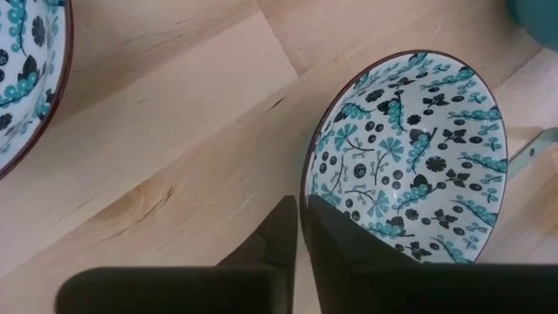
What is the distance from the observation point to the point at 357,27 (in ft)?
0.556

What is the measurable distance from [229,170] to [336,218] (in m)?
0.083

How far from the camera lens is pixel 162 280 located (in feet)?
0.113

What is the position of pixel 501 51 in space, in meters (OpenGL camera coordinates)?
(0.174, 0.083, -0.216)

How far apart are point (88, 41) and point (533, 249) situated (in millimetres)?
380

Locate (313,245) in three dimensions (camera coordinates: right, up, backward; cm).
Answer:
(1.2, -2.9, -9.4)

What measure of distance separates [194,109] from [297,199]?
7.7 cm

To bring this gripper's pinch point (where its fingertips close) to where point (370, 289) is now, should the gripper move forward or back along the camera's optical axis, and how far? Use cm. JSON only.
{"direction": "back", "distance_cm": 5.6}

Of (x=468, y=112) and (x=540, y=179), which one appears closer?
(x=468, y=112)

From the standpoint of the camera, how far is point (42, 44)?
0.320ft

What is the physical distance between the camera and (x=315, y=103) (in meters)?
0.166

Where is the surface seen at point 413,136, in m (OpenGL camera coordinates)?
(0.080, 0.013, -0.165)

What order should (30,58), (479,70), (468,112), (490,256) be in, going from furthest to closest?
(490,256) → (479,70) → (468,112) → (30,58)

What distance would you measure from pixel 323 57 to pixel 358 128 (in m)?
0.046

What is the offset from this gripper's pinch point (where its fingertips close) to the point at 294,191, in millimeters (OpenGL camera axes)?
(0, -1, -59)

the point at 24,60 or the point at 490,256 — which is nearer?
the point at 24,60

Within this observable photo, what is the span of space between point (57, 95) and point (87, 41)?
62 millimetres

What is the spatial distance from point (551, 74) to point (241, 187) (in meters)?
0.283

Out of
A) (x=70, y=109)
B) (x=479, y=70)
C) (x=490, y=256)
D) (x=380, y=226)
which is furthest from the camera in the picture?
(x=490, y=256)

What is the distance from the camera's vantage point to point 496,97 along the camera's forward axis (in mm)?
221

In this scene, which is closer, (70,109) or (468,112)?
(70,109)

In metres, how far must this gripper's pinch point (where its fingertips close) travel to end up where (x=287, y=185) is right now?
0.057

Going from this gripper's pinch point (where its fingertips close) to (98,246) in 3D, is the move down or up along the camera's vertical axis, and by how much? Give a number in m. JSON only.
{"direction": "down", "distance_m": 0.024}

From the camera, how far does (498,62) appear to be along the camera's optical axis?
216mm

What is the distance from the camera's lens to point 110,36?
4.96 inches

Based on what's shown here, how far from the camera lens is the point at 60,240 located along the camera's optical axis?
12.9 centimetres

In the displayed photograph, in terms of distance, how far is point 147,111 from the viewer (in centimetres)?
13.5
